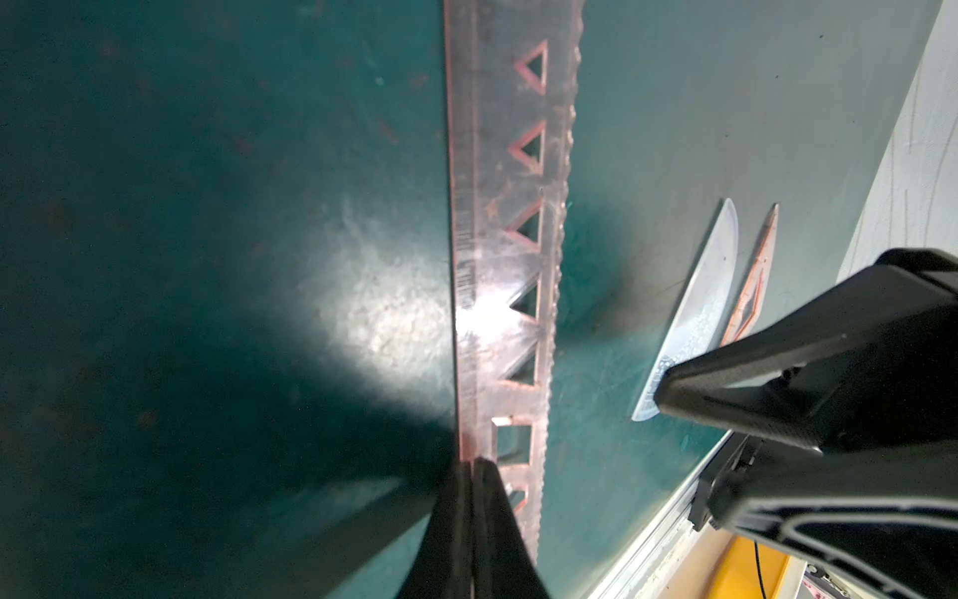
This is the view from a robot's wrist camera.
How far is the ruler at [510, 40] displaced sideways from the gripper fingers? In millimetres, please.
For the ruler at [510, 40]: 7 millimeters to the right.
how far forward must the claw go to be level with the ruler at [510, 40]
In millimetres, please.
Approx. 17 millimeters.
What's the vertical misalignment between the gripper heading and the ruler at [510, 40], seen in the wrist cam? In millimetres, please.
Just 99 millimeters up.
